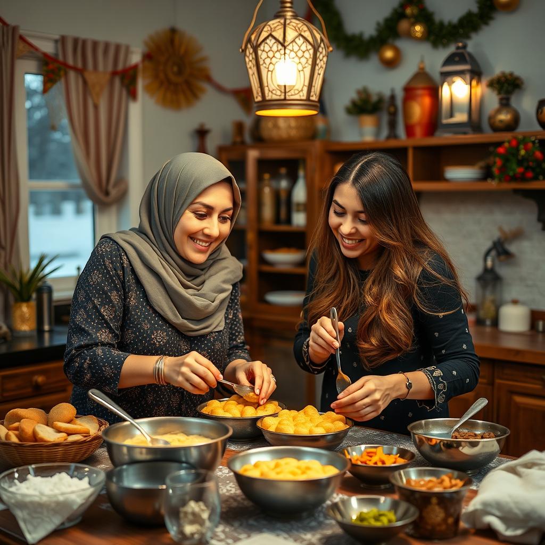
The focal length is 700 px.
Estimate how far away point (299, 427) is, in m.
1.66
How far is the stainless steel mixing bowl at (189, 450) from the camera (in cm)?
139.4
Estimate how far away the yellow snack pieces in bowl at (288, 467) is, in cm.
135.5
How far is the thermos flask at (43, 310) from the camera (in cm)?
360.0
